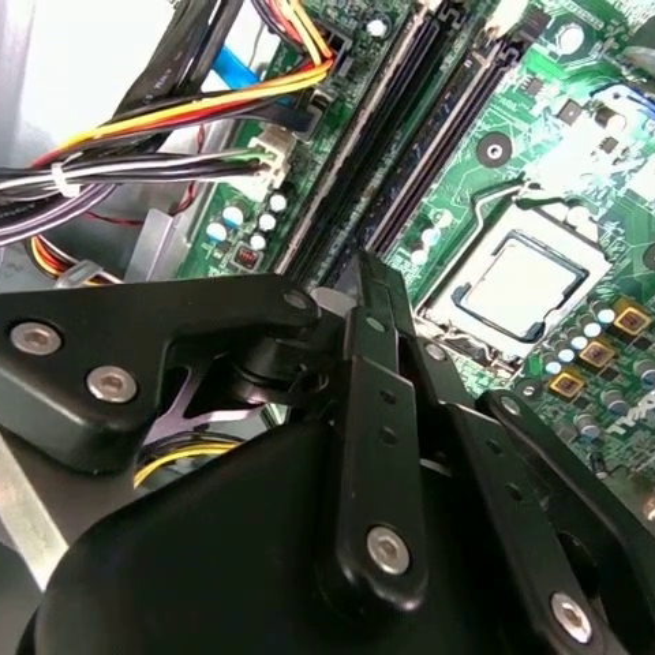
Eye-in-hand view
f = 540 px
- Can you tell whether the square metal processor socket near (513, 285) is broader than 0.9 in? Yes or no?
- Yes.
